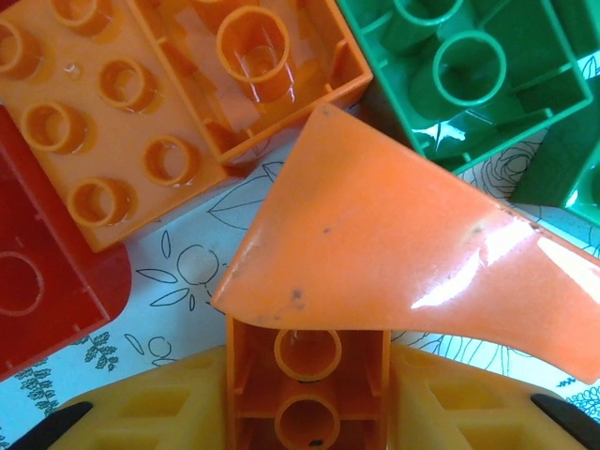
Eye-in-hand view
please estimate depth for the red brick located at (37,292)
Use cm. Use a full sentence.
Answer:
In this image, the depth of the red brick located at (37,292) is roughly 7.3 centimetres.
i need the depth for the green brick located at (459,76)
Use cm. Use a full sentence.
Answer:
Along the camera's viewing axis, the green brick located at (459,76) is 8.1 centimetres out.
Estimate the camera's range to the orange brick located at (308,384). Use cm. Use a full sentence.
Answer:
The orange brick located at (308,384) lies at roughly 7.5 centimetres from the camera.
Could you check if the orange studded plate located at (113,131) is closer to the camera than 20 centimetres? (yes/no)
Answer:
Yes.
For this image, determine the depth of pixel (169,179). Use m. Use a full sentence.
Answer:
Along the camera's viewing axis, pixel (169,179) is 0.071 metres out.
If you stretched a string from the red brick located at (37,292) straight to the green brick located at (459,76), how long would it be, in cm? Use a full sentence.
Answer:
In the real scene, the red brick located at (37,292) and the green brick located at (459,76) are separated by 10.0 centimetres, point to point.
